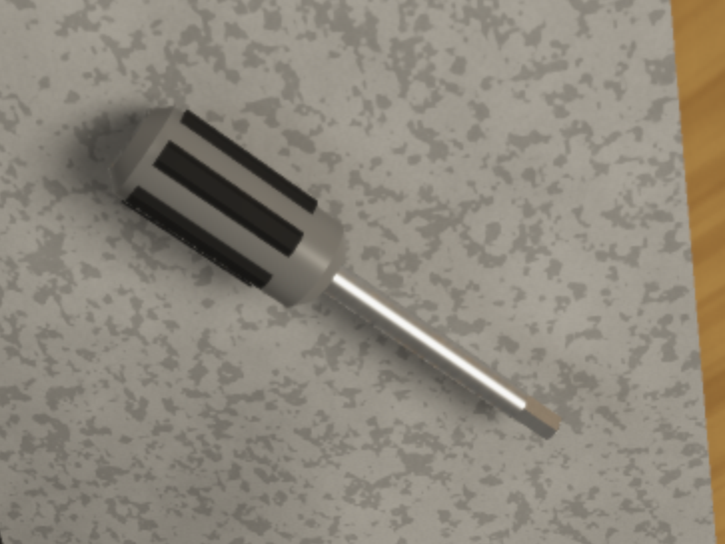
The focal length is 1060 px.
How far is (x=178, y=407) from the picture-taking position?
239 millimetres

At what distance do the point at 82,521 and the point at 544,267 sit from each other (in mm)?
131

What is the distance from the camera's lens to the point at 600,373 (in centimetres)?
22.6

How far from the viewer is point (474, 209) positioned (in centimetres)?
20.7

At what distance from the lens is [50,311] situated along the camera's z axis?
228mm

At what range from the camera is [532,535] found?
253mm

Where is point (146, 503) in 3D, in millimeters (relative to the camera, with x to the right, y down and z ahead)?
(-52, 56, 257)

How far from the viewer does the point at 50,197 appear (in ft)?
0.697

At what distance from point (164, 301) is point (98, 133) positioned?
0.127 feet

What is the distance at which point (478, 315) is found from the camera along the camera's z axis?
22.0 cm

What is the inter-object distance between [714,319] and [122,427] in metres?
0.133

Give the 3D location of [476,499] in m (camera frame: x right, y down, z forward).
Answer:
(0.027, 0.053, 0.248)

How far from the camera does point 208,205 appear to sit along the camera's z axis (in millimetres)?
188
